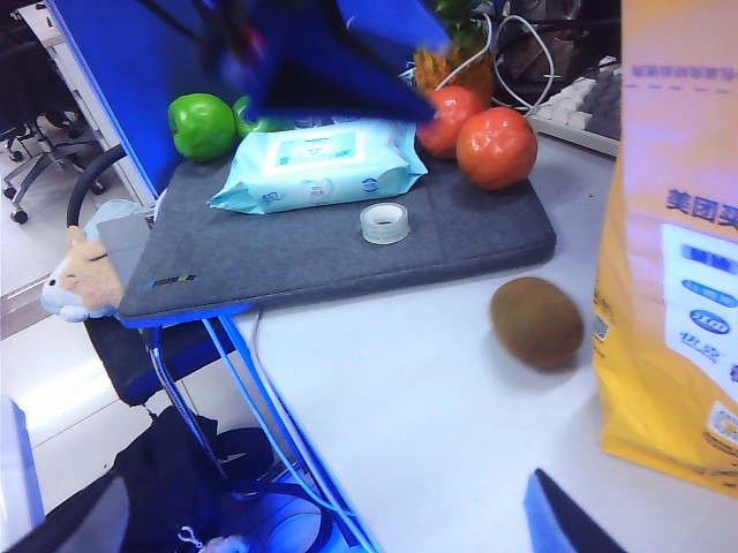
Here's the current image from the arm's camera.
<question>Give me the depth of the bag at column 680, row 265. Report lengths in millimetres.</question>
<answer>202 millimetres, roughly.</answer>
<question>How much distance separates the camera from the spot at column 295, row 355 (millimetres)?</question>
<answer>I'd estimate 444 millimetres.</answer>
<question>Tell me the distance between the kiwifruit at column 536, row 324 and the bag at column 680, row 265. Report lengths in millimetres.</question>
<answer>I get 175 millimetres.</answer>
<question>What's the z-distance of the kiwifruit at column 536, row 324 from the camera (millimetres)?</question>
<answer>It's roughly 372 millimetres from the lens.</answer>
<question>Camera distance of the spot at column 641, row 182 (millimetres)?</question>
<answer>187 millimetres from the camera.</answer>
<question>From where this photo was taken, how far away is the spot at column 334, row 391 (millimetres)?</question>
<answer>Roughly 407 millimetres from the viewpoint.</answer>
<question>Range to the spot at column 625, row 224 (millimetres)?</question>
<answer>Somewhere near 208 millimetres.</answer>
